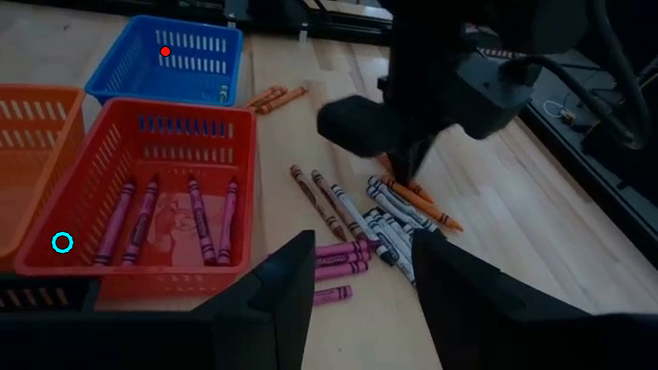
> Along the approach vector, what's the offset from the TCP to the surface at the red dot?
309mm or so.
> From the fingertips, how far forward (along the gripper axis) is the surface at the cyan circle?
Close to 72mm.
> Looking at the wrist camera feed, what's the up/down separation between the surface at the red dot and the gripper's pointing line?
67mm up in the tool frame.
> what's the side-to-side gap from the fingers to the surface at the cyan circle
168mm to the left, roughly.
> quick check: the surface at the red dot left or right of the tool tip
Left, I think.
